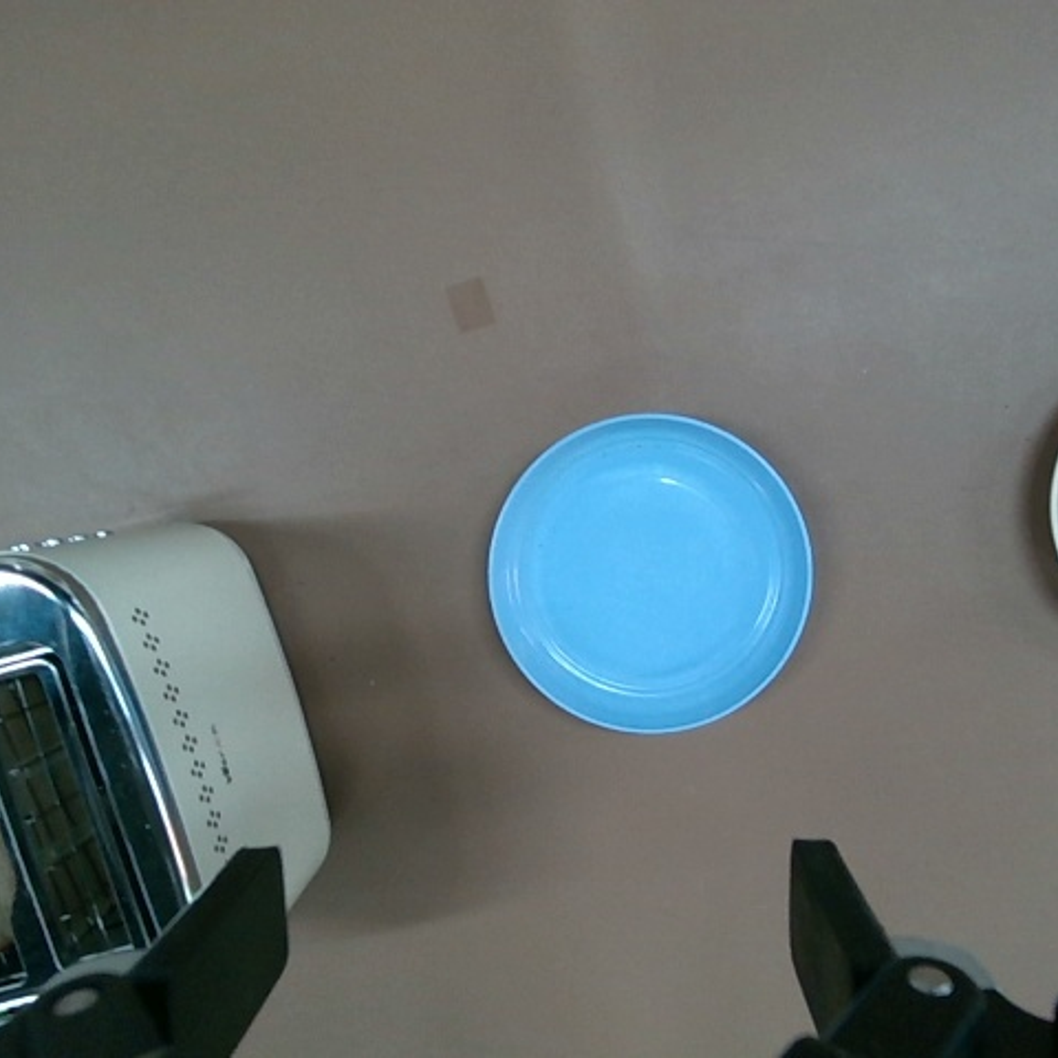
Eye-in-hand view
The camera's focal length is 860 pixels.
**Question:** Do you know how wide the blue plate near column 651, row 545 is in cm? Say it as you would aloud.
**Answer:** Twenty centimetres.

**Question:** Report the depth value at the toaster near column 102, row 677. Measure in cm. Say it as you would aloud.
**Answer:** Thirty-eight centimetres.

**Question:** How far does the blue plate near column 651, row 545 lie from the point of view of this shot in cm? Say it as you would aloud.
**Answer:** Fifty-four centimetres.

